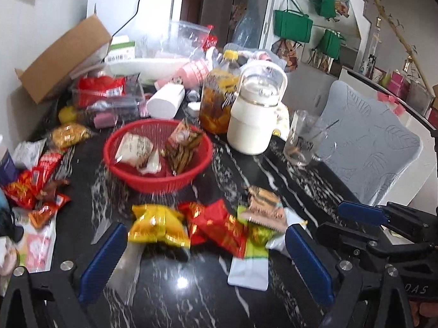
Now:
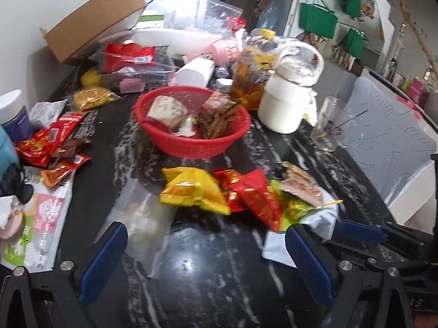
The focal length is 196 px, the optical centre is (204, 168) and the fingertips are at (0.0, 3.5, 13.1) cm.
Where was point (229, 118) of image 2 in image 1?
[193, 149]
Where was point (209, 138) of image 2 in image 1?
[176, 171]
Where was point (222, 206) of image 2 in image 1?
[185, 240]
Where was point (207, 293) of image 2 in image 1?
[177, 317]
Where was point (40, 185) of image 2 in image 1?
[29, 226]
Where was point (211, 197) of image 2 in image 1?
[173, 232]
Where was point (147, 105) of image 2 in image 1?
[116, 145]
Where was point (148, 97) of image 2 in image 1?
[117, 135]
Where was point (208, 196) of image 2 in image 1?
[170, 232]
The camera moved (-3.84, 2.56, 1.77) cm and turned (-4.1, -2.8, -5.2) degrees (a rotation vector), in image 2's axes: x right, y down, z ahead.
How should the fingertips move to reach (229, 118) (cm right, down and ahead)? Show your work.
Match in image 1: (193, 149)
Lens distortion: small
Corrected for the turn = (193, 149) rotated by (4.1, 2.8, 5.2) degrees = (205, 134)
Shift in x = 205 − 229 = -24 px
Pixels from centre = 205 − 204 = 1 px
Depth = (focal length × move right − pixels from centre × move ahead) ÷ shift = (196 × (-3.84) − 1 × 1.77) ÷ (-24) = (-752.64 − 1.77) ÷ (-24) = -754.41 ÷ (-24) = 31.4 cm
Right of the camera ≈ 4.1 cm
Down from the camera ≈ -8.2 cm
From the fingertips = (right, down, depth) − fingertips = (4.1, -8.2, 31.4) − (0.0, 3.5, 13.1) = (4.1, -11.7, 18.3) cm
Would closing now pinch that exact spot? no
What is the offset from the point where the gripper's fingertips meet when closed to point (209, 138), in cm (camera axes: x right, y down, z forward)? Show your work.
Match in image 1: (176, 171)
Lens distortion: small
Corrected for the turn = (176, 171) rotated by (4.1, 2.8, 5.2) degrees = (186, 155)
Shift in x = 186 − 209 = -23 px
Pixels from centre = 186 − 204 = -18 px
Depth = (focal length × move right − pixels from centre × move ahead) ÷ shift = (196 × (-3.84) − (-18) × 1.77) ÷ (-23) = (-752.64 − (-31.86)) ÷ (-23) = -720.78 ÷ (-23) = 31.3 cm
Right of the camera = (x − centre x) × depth ÷ focal length = (209 − 204) × 31.3 ÷ 196 = 0.8 cm
Down from the camera = (y − centre y) × depth ÷ focal length = (138 − 168) × 31.3 ÷ 196 = -4.8 cm
From the fingertips = (right, down, depth) − fingertips = (0.8, -4.8, 31.3) − (0.0, 3.5, 13.1) = (0.8, -8.3, 18.2) cm
Would closing now pinch that exact spot? no
